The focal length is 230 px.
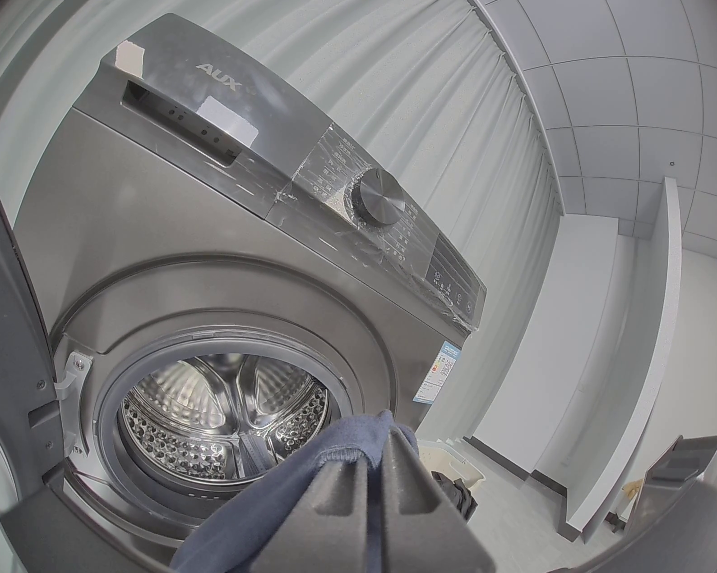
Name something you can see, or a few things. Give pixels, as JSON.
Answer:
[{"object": "cloth", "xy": [278, 507]}]

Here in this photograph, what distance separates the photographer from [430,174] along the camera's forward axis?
1.032 meters

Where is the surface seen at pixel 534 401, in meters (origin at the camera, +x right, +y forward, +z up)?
(1.654, 1.704, -1.067)

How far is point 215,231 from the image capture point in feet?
0.568

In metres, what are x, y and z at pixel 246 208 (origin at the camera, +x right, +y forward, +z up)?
(-0.093, 0.181, 0.066)

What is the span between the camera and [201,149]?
0.501 ft

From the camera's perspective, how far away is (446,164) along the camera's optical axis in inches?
42.16

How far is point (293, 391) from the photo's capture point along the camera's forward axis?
22.42 inches

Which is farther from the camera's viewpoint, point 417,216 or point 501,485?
point 501,485

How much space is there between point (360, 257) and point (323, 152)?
109mm

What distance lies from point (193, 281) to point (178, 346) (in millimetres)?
59

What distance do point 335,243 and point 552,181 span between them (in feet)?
9.928

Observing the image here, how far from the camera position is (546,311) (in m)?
2.013

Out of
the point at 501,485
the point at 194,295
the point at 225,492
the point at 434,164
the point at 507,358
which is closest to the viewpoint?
the point at 194,295

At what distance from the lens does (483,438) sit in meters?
1.859

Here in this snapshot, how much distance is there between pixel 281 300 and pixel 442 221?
1.083 m

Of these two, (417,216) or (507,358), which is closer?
(417,216)

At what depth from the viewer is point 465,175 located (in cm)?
115.8
